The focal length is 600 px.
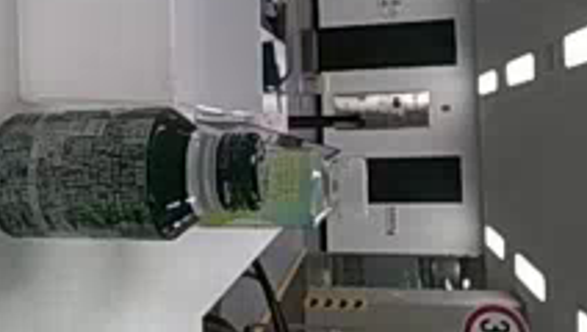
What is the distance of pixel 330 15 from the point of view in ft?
27.778

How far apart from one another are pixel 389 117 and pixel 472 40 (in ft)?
4.940

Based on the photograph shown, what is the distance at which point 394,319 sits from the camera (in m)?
7.909

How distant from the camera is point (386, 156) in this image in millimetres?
8596

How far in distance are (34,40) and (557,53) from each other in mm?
6035

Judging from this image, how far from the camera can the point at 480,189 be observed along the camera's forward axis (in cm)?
846.6

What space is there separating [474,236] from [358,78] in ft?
8.750

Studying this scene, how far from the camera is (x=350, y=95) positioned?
336.66 inches

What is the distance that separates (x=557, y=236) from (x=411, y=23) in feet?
11.697

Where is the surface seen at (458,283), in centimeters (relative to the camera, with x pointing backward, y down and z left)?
(-864.7, 158.2, -221.2)

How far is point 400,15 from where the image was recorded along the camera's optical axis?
8321mm

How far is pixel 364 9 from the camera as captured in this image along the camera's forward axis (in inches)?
329.95

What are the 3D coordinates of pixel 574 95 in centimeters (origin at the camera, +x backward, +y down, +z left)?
(-540.6, -62.3, -240.4)

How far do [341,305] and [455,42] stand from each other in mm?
3808

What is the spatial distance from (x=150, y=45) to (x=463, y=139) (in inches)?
331.10

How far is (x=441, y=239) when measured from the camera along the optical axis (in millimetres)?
8643

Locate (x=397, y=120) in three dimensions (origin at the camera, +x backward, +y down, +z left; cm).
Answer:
(-850.1, -64.9, -141.2)

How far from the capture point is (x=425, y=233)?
341.18 inches

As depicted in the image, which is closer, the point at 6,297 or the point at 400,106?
the point at 6,297

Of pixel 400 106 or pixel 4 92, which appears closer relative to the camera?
pixel 4 92
